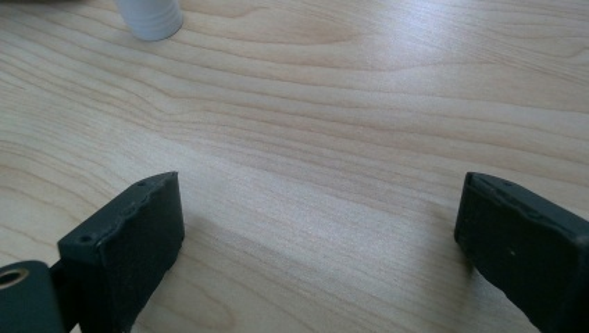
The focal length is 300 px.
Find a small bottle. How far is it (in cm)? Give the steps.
Location: (149, 17)
Edge pixels: (124, 20), (182, 20)
Span in the image = 182 − 124 = 58 px
Real span ≈ 2.5 cm
Depth = focal length × real span / span in the image = 300 × 2.5 / 58 = 12.9 cm
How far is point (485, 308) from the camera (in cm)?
8.9
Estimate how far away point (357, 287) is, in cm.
9.2
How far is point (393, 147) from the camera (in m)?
0.114
